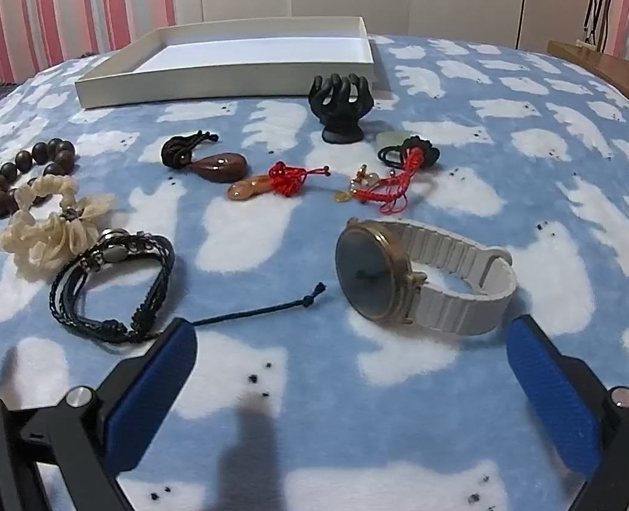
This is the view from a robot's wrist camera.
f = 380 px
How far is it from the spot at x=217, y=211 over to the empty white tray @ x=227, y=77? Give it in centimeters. 17.9
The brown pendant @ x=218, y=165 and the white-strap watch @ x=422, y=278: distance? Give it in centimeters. 15.8
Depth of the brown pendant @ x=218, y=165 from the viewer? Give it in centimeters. 23.6
